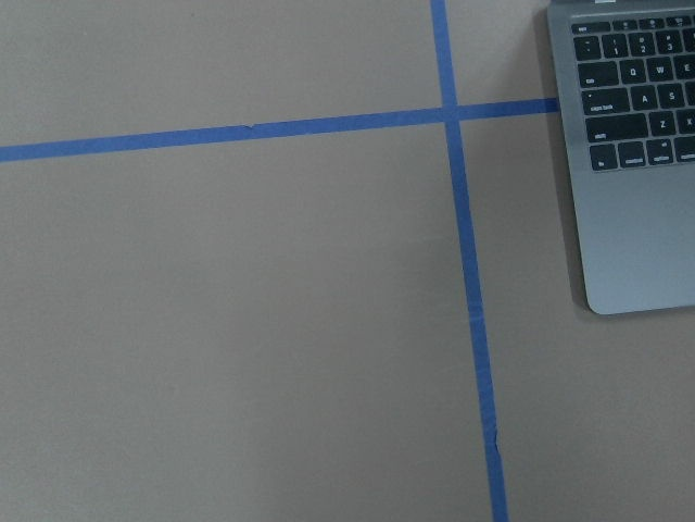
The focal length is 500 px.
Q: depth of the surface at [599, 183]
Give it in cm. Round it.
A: 33
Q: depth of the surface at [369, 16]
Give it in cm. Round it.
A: 34
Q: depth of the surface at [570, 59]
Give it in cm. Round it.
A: 34
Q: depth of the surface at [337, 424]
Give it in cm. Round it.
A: 32
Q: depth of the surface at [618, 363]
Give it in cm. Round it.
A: 33
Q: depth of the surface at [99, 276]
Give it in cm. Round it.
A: 32
